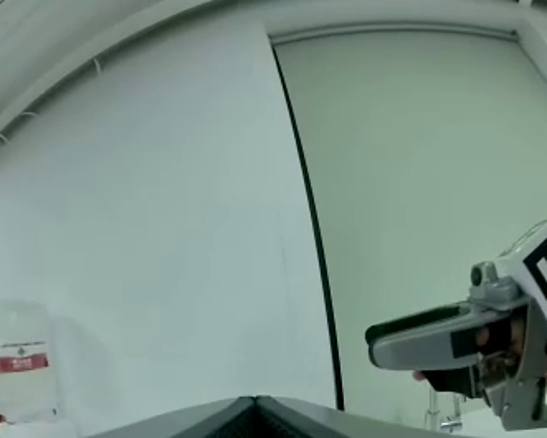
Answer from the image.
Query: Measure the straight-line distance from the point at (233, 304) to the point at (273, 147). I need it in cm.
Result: It's about 52.9 cm.
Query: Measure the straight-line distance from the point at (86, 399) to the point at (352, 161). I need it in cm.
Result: It's about 140.5 cm.
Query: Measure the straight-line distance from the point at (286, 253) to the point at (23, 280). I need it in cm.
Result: It's about 131.9 cm.
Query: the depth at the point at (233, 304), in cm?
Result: About 68.9 cm from the camera.
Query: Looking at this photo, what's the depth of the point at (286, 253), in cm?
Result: 71.8 cm from the camera.
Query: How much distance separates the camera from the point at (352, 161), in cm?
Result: Its depth is about 97.9 cm.
